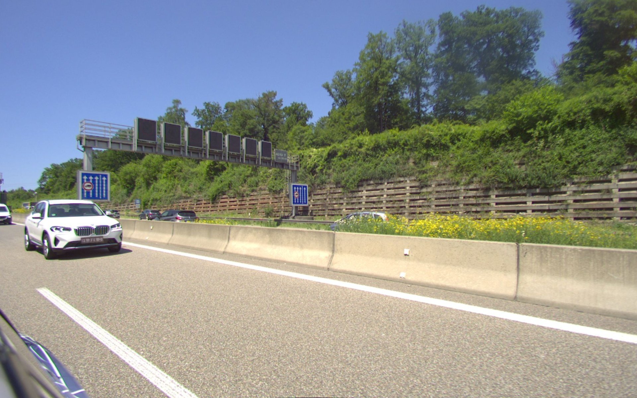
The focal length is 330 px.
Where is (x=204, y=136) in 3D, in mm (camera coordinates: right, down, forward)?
(-9066, -4954, 27501)

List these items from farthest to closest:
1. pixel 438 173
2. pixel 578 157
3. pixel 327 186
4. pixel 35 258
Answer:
1. pixel 327 186
2. pixel 438 173
3. pixel 578 157
4. pixel 35 258

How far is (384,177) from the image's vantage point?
107 ft

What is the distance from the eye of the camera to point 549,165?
23661 millimetres

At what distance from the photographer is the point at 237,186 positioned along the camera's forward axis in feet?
159

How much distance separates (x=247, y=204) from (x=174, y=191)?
2300 cm

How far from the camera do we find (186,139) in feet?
87.5

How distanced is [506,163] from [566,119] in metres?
4.75

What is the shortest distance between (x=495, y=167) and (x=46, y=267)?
91.4ft

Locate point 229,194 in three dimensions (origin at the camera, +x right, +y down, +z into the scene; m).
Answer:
(-12.65, -0.55, 49.68)

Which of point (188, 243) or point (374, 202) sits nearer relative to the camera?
point (188, 243)

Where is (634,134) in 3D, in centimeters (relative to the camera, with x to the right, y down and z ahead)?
(2037, -390, 2101)

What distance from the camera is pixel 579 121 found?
23.5m

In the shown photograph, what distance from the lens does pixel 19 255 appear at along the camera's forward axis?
32.9 ft

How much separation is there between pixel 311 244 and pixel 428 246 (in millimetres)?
2757

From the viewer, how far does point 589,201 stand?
22.3 m

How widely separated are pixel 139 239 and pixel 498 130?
86.0 ft

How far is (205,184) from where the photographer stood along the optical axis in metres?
55.2

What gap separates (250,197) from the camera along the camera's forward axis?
46131 mm

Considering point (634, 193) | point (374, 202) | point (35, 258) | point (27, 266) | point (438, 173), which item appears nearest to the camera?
point (27, 266)

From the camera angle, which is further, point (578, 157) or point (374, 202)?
point (374, 202)

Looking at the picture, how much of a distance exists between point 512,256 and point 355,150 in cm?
3173

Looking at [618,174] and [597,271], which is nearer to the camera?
[597,271]
